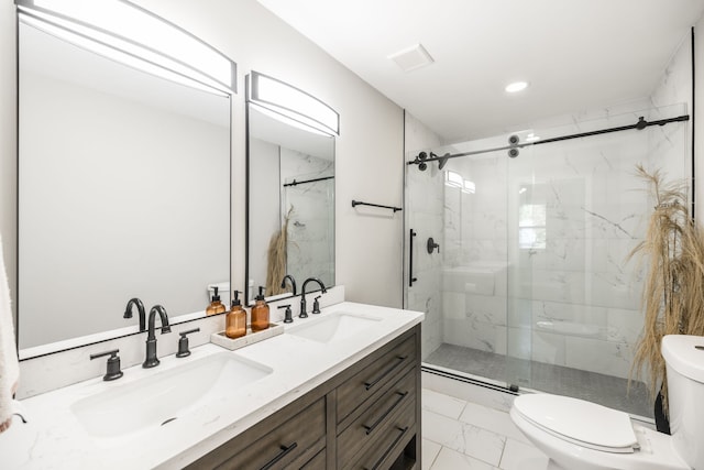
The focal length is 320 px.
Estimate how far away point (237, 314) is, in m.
1.246
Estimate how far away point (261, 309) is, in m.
1.344
